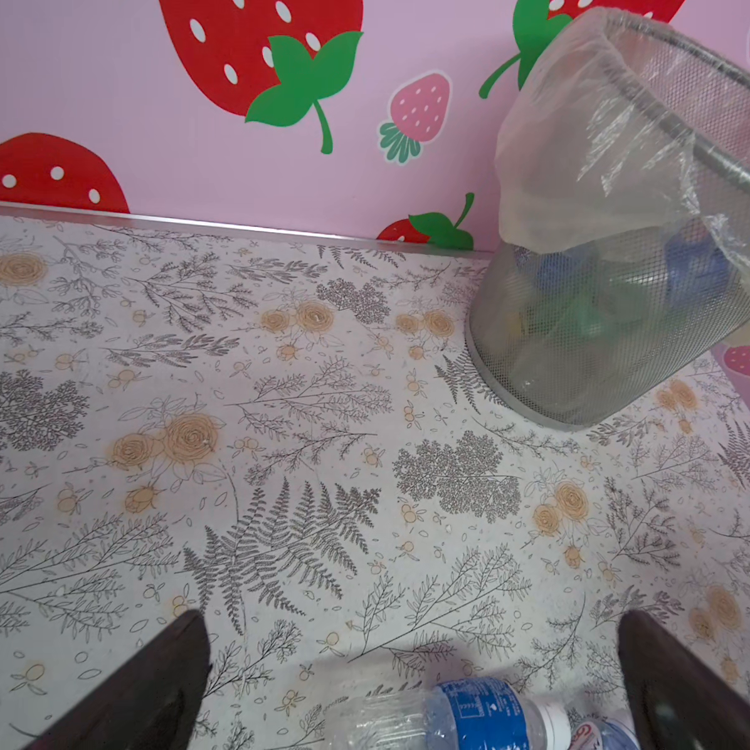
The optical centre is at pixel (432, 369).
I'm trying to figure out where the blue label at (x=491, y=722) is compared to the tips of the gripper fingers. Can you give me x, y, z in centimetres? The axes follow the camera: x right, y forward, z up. (4.4, 16.2, -14.1)
